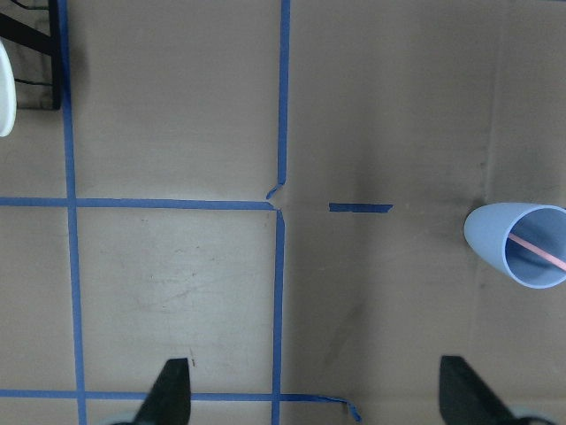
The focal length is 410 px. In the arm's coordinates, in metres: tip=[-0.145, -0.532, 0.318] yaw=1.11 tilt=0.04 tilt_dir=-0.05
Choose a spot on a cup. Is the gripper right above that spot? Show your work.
Cup: pixel (539, 225)
Spot straight below the gripper: (291, 225)
Gap right in the picture ≈ 0.258 m
Gap up in the picture ≈ 0.005 m
Picture right, in the arm's axes = (cos(yaw), sin(yaw)) = (cos(1.11), sin(1.11)) = (0.445, 0.896)
Picture up, in the arm's axes = (-sin(yaw), cos(yaw)) = (-0.896, 0.445)
Move = gap right × picture right + gap up × picture up = 0.258 × (0.445, 0.896) + 0.005 × (-0.896, 0.445) = (0.110, 0.233) m
Goal = tip + move = (-0.145, -0.532) + (0.110, 0.233) = (-0.035, -0.299) m
Distance to move = √(0.110² + 0.233²) = 0.258 m
Lined up (within 0.02 m)? 0.258 ≥ 0.02, so no
